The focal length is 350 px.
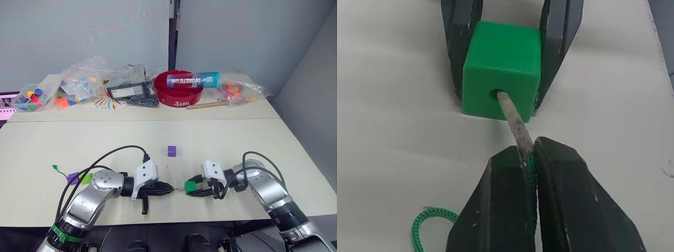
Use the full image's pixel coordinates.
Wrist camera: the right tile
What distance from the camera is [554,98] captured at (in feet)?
0.524

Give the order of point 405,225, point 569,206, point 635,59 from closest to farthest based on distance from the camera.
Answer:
point 569,206 → point 405,225 → point 635,59

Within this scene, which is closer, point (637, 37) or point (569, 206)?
point (569, 206)

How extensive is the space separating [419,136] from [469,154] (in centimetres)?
2.2

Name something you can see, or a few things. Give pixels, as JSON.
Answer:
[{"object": "lace", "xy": [417, 234]}]

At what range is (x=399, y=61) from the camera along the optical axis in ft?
0.537

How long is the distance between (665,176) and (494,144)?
0.231ft

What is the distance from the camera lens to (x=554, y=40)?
14.1 cm

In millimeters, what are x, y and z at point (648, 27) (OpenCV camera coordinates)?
(83, -57, 204)

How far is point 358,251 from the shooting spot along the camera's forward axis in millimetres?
112

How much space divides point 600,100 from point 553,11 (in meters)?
0.046

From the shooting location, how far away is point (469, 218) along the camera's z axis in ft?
0.223

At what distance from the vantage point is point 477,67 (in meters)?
0.131

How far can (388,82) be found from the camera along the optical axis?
155 millimetres

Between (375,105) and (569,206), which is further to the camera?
(375,105)

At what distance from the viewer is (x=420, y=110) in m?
0.148

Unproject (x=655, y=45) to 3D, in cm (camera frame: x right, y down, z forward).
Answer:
(8.4, -4.5, 19.5)

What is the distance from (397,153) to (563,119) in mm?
70
